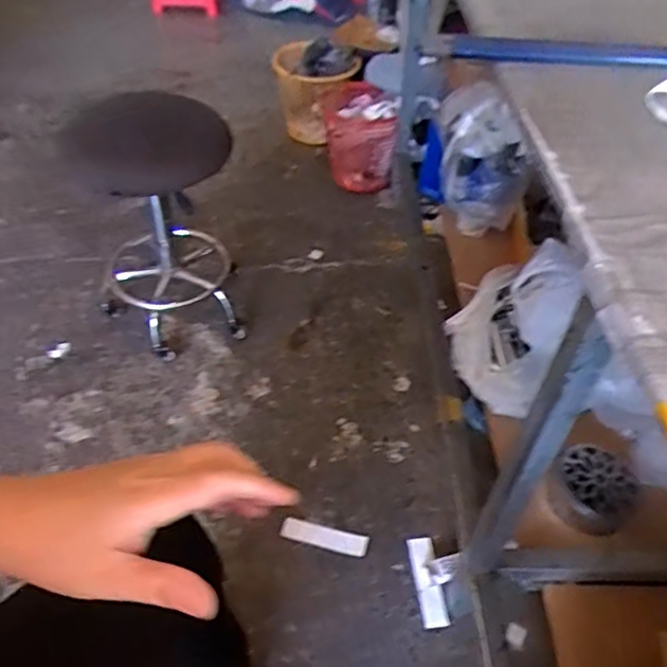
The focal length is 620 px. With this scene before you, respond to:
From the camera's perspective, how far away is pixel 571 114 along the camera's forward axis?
26.08 inches

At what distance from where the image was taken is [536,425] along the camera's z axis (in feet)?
2.236

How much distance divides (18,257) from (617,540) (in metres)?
1.505

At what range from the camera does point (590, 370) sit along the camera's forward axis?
0.613 m

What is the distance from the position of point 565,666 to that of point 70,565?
97.1cm

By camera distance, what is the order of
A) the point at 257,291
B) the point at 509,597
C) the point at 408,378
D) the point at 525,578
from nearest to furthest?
the point at 525,578, the point at 509,597, the point at 408,378, the point at 257,291

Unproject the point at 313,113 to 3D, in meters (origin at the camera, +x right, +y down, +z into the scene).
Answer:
(-0.059, -0.660, 1.853)

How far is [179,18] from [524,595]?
2.055m

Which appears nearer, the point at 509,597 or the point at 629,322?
the point at 629,322

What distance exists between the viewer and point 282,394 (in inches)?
53.80

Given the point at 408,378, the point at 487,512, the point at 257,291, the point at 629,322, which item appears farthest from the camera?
the point at 257,291

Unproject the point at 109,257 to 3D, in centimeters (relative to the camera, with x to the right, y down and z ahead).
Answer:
(-55.8, -18.9, 153.7)

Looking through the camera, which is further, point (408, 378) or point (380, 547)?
point (408, 378)

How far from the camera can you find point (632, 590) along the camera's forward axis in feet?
3.264

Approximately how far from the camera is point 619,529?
1022mm

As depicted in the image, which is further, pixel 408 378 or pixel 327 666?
pixel 408 378

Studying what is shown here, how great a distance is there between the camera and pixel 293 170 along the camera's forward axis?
1870 millimetres

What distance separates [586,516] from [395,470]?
1.238ft

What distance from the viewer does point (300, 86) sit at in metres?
1.783

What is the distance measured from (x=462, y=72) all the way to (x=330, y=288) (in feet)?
2.046

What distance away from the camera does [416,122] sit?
5.618 ft

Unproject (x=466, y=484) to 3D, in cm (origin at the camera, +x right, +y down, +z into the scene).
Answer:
(25.1, 28.5, 116.6)

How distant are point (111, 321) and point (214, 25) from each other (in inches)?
53.91
